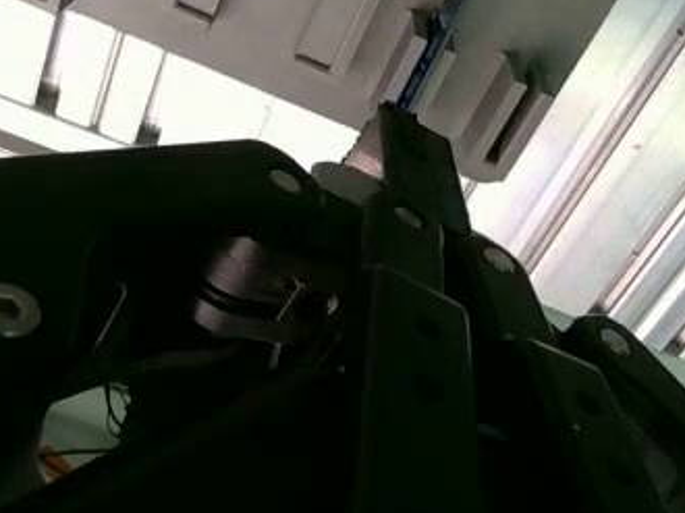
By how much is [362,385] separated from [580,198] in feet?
0.834

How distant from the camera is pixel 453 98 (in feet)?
0.947

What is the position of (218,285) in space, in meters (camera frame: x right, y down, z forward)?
(-0.016, 0.004, 0.109)

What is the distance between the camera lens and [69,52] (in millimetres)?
296

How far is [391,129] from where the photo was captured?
15.6 centimetres

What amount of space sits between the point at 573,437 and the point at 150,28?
0.235 m

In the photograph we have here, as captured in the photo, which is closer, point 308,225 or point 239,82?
point 308,225

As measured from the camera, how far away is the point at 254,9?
0.900 feet

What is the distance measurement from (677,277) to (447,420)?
0.926 ft

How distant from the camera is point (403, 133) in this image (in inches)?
6.15

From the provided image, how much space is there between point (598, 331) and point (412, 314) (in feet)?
0.137

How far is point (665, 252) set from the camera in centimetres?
32.8

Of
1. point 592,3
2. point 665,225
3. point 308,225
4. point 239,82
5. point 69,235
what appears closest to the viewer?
point 69,235

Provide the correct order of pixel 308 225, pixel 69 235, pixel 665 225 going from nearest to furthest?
1. pixel 69 235
2. pixel 308 225
3. pixel 665 225

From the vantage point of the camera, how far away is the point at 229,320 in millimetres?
110

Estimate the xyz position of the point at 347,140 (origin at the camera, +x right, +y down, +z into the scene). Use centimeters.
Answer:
(0.2, -4.4, 30.8)

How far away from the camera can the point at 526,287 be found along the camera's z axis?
0.124 metres

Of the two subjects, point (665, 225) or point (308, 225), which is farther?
point (665, 225)

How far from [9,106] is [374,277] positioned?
10.02 inches

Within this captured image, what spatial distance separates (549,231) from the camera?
0.327 m

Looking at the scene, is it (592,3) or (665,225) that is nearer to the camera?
(592,3)

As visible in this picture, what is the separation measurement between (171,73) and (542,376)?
233mm

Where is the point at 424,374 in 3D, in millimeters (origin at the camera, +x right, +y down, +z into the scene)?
(9, 12, 87)
